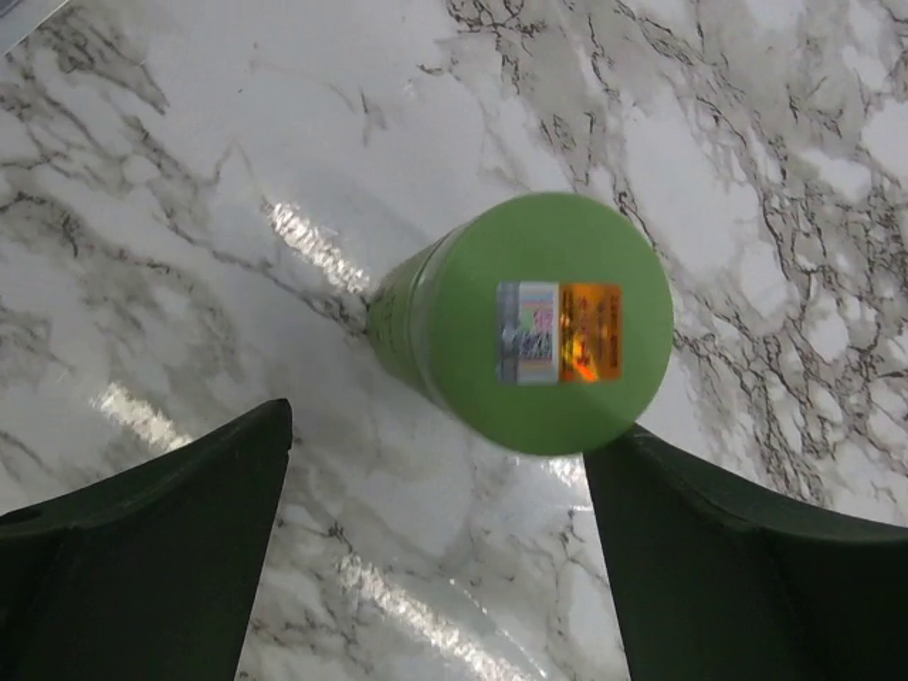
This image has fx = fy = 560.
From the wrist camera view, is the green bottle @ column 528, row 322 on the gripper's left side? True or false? false
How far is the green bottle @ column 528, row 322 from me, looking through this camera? The camera is 10.0 cm from the green bottle @ column 528, row 322.
